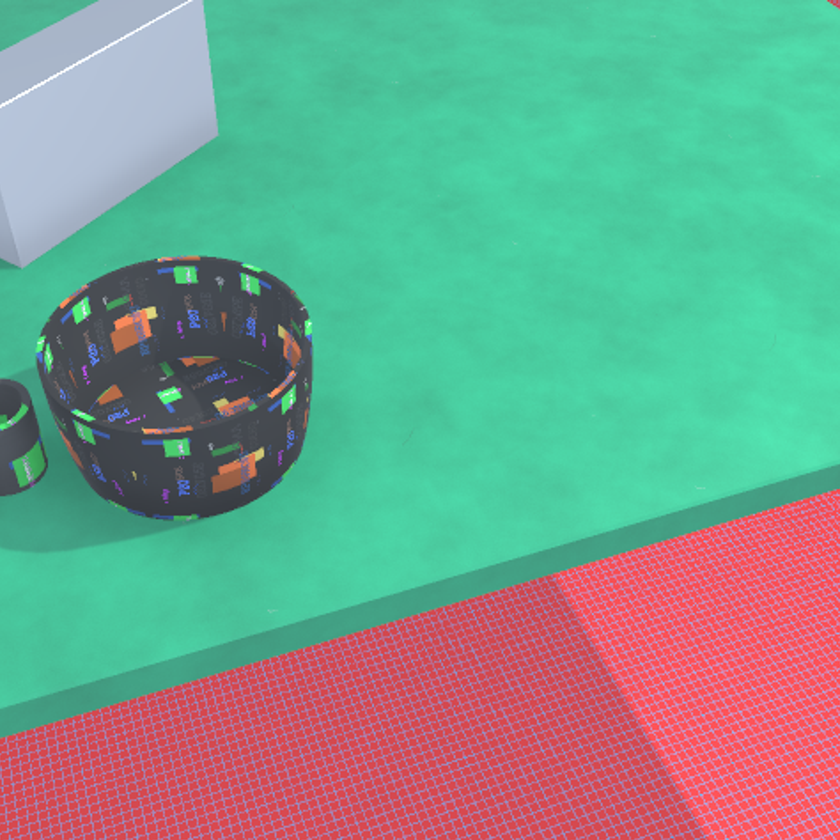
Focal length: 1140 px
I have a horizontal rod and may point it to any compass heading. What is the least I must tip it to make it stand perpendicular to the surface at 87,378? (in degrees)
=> 8
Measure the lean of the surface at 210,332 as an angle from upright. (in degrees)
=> 8
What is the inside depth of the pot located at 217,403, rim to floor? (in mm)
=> 76
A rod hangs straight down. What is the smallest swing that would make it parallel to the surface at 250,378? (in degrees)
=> 90
